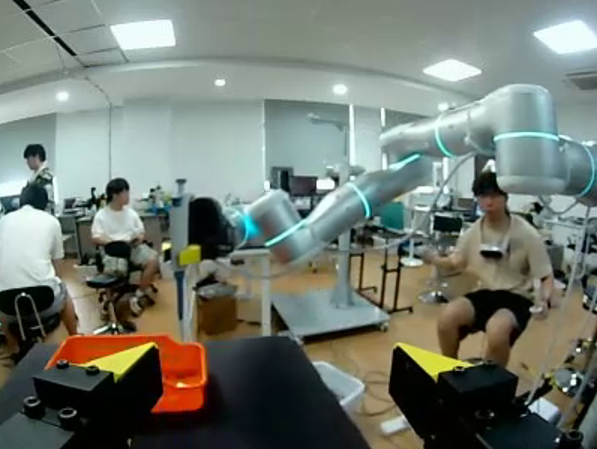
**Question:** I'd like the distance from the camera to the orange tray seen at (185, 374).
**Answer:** Around 0.570 meters.

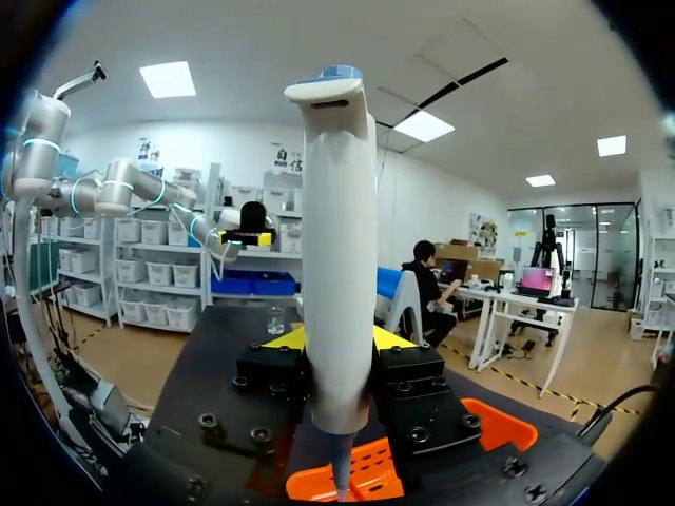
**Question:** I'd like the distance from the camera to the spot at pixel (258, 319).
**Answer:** Around 0.820 meters.

